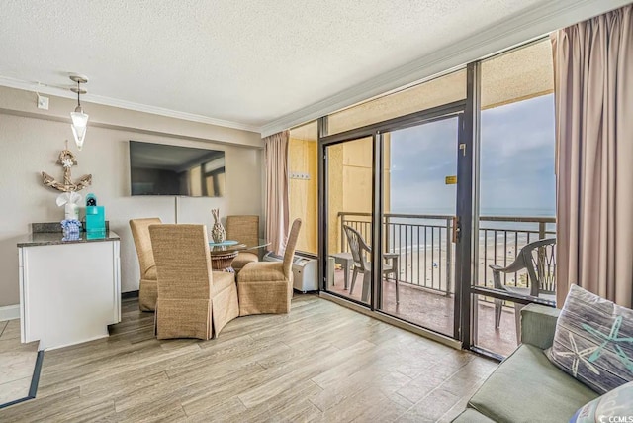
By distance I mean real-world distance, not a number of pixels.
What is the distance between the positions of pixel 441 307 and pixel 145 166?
4085 millimetres

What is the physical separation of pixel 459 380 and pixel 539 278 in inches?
41.8

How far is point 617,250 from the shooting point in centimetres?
164

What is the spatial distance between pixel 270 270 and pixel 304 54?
2.22 metres

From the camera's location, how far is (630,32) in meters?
1.60

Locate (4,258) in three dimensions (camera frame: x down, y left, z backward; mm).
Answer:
(513, 3447, -3164)

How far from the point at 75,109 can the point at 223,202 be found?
7.05ft

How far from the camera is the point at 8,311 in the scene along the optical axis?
3168 mm

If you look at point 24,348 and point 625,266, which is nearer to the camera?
point 625,266

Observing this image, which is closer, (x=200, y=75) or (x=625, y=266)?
(x=625, y=266)

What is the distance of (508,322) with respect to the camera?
103 inches

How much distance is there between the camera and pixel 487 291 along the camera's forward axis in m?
2.34

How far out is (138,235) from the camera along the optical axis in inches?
132

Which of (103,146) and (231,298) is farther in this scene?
(103,146)

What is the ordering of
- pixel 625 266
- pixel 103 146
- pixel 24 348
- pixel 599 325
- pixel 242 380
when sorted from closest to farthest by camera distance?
pixel 599 325 → pixel 625 266 → pixel 242 380 → pixel 24 348 → pixel 103 146

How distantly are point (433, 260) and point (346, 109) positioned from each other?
7.56 ft

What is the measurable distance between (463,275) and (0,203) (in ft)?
15.7

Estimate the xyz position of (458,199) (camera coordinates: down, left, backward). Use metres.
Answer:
(-0.10, -1.23, -2.47)

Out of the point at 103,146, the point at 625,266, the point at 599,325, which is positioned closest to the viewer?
the point at 599,325

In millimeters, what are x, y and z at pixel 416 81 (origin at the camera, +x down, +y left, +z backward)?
(-1199, -929, -2650)

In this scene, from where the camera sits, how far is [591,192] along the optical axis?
5.69ft

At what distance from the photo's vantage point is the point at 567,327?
1.40 m

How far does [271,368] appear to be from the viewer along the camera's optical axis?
2180 millimetres
